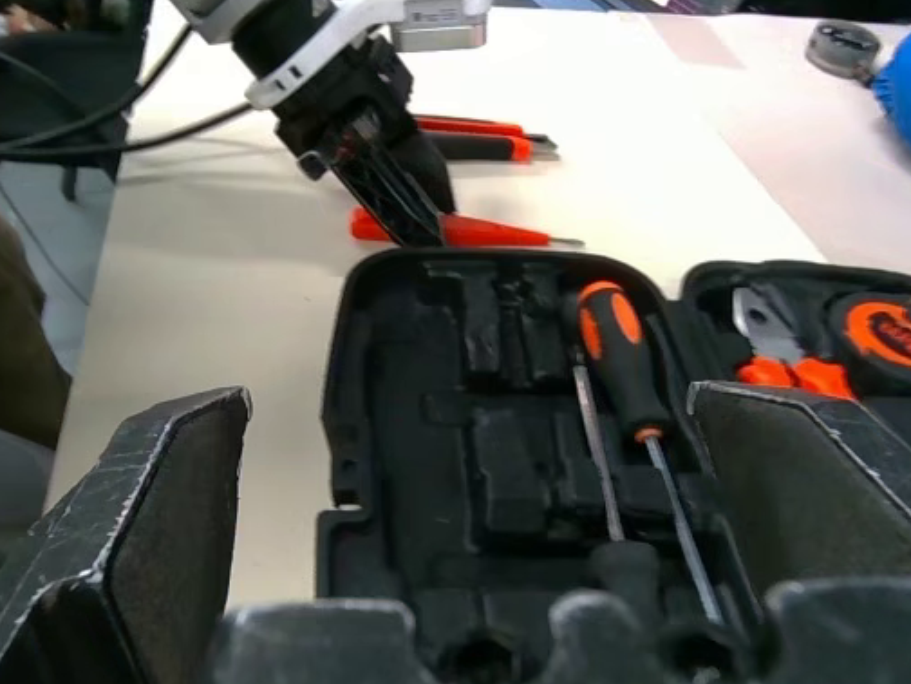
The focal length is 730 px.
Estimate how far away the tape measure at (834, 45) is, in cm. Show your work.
True size ≈ 5.1 cm
Edges: (809, 37), (873, 59)
Apparent size = √((873 − 809)² + (59 − 37)²) = 68 px
Distance = focal length × true size ÷ apparent size = 730 × 5.1 ÷ 68 = 54.7 cm
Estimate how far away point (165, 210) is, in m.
0.36
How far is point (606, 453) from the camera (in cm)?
25.9
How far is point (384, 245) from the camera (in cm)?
35.8
